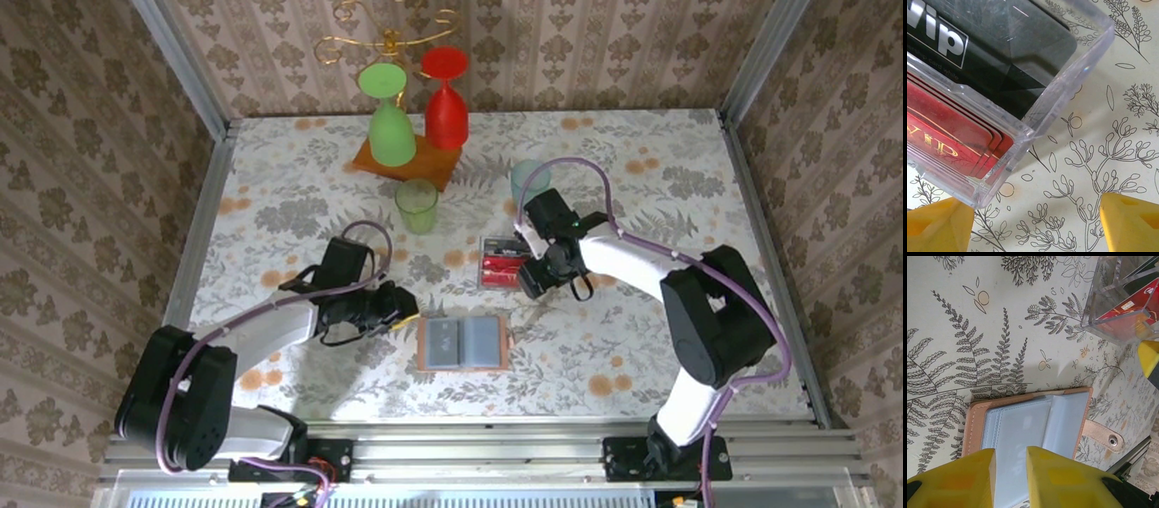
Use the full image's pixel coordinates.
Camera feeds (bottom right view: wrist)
Looking down the gripper's axis, the fingertips are behind the tan folding leather card holder at [1029, 424] by 5.7 cm.
The off-center distance of the tan folding leather card holder at [1029, 424] from the gripper centerline is 1.5 cm to the right.
